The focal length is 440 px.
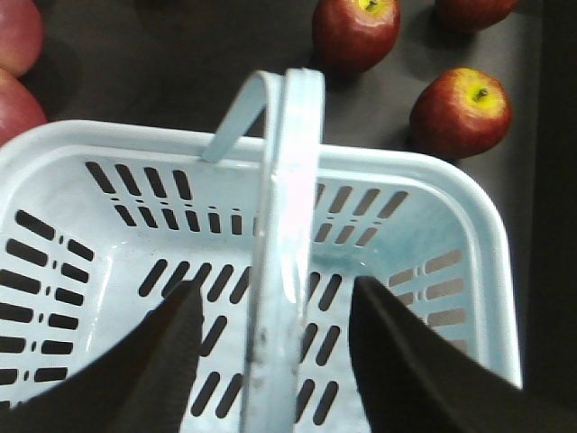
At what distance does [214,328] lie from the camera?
0.35 m

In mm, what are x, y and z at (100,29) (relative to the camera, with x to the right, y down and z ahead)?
(-182, -175, 458)

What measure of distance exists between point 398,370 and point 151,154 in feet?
0.62

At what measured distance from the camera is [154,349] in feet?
0.28

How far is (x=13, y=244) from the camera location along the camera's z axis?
254 mm

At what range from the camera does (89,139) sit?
0.24m

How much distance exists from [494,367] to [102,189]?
0.24 meters

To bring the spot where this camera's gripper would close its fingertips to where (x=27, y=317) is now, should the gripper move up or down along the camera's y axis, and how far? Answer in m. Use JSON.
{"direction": "down", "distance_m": 0.042}

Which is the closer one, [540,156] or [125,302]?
[125,302]

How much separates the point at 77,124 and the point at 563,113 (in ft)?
1.32

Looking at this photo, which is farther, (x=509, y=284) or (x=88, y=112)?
(x=88, y=112)

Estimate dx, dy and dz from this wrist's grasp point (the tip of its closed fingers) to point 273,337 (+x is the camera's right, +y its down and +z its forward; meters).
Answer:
(-0.002, 0.006, -0.004)

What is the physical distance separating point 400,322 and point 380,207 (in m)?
0.19

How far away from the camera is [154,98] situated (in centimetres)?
43.4

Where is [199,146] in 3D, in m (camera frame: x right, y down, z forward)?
(-0.043, -0.029, 0.240)

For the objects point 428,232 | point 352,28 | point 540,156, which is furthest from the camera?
point 540,156

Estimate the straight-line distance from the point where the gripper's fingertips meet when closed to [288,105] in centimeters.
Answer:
6.1

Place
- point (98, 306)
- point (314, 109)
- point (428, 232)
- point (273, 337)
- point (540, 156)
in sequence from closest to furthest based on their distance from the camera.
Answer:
point (273, 337), point (314, 109), point (428, 232), point (98, 306), point (540, 156)

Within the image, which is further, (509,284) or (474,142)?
(474,142)

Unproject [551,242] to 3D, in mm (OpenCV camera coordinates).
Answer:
(224, 34, 372)

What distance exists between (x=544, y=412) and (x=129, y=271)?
0.34 metres

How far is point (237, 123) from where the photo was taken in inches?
7.74

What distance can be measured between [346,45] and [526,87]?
205mm

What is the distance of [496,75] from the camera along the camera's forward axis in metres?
0.46

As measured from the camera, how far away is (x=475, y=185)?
241mm

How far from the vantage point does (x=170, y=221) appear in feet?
1.09

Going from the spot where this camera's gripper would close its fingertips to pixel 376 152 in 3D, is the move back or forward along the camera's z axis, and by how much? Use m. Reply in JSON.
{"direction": "forward", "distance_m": 0.128}
